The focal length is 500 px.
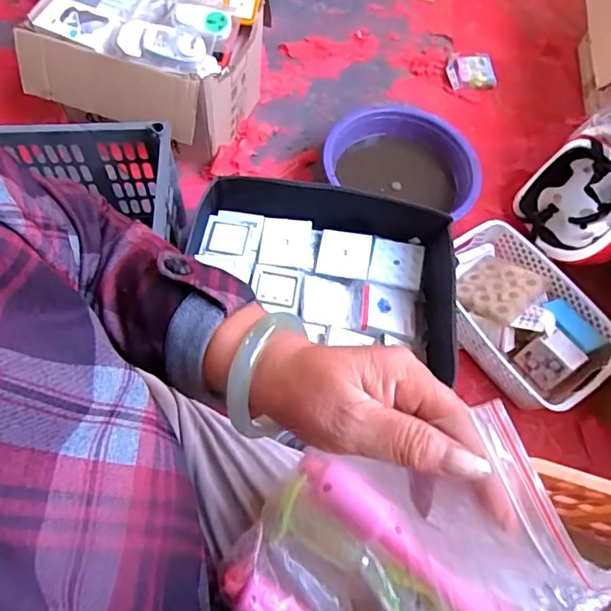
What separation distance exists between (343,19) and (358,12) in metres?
0.066

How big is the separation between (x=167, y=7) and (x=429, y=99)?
2.113 ft

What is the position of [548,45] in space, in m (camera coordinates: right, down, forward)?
(0.590, -0.643, 1.252)

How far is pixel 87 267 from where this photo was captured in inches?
12.69

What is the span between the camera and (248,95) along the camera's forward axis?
3.405 feet

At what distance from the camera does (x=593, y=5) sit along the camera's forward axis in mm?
1147

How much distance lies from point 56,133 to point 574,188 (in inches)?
37.77

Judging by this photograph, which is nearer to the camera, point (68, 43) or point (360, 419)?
point (360, 419)

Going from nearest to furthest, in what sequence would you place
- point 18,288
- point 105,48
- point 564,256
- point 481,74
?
point 18,288 → point 105,48 → point 564,256 → point 481,74

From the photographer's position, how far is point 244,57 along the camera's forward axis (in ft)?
2.954

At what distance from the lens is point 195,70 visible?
2.704 ft

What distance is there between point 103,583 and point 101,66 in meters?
0.863

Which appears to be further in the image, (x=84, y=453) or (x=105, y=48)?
(x=105, y=48)

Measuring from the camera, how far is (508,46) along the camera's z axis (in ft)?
4.082

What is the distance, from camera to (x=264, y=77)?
118.9 centimetres

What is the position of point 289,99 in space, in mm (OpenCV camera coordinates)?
(-41, -498, 1166)

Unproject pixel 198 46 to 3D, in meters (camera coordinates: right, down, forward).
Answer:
(-0.186, -0.449, 0.810)

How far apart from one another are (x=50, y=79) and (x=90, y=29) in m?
0.134

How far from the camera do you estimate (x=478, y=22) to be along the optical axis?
1.272 m

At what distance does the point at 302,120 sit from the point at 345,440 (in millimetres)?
1003

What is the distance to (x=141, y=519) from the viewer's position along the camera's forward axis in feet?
0.844

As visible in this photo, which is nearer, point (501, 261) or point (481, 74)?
point (501, 261)

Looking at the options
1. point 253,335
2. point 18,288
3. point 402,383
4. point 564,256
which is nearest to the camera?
point 18,288
